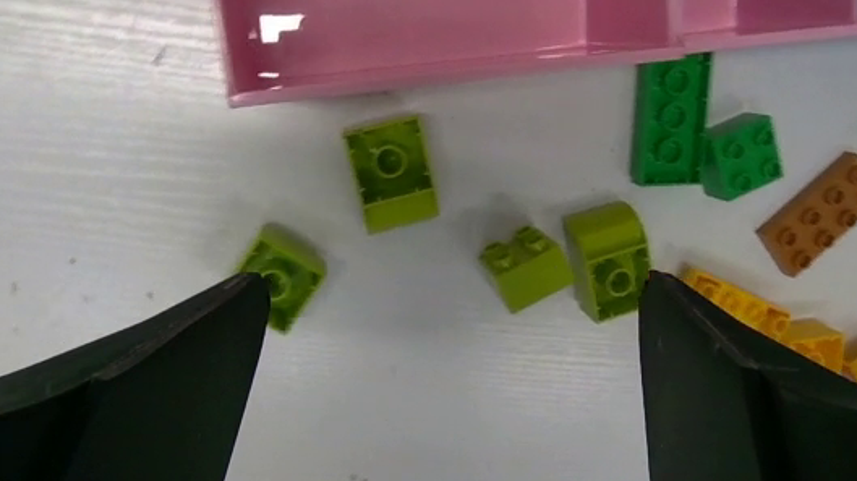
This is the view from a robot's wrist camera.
[INFO] required lateral move for the yellow brick at <771, 318>: Right
[INFO] the yellow brick at <771, 318> offset from the fingertips along pointing direction: 3.3 inches
